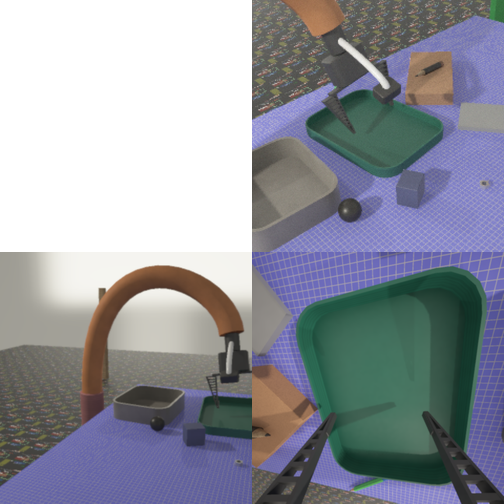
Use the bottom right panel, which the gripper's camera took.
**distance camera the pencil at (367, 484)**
21.1 centimeters

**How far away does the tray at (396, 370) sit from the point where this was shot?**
13.6 centimeters

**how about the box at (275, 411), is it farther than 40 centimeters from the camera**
Nope

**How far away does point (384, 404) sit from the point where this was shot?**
15.4 centimeters

